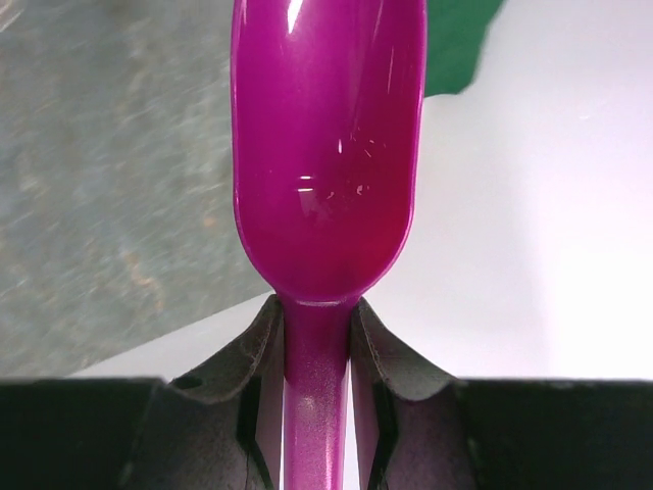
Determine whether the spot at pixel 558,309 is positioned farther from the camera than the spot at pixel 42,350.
Yes.
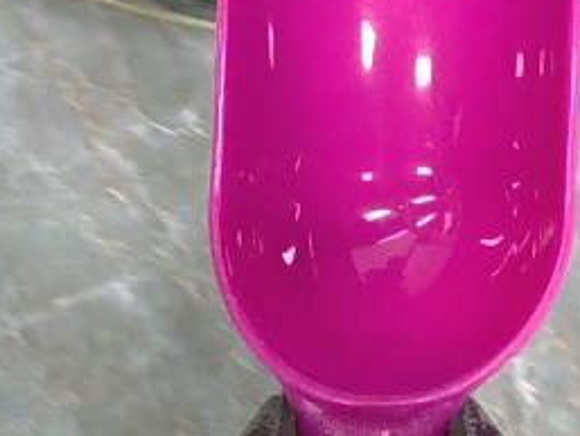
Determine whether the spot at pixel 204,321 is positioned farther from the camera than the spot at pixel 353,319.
Yes.
